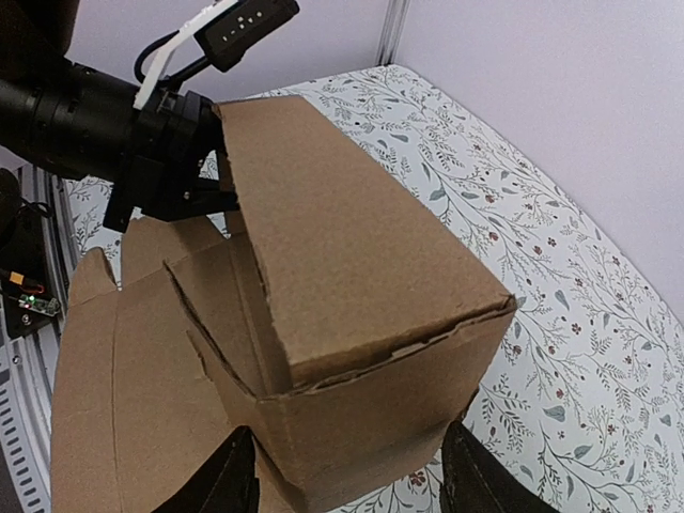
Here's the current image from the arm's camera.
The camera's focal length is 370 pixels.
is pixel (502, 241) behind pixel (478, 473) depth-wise Yes
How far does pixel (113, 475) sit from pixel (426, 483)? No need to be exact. Approx. 27 cm
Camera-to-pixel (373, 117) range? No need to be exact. Approx. 59 cm
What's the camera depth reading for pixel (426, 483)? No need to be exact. Approx. 29 cm
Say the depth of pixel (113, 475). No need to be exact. Approx. 13 cm
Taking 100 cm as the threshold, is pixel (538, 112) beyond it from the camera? No
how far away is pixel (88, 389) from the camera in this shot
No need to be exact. Approx. 16 cm
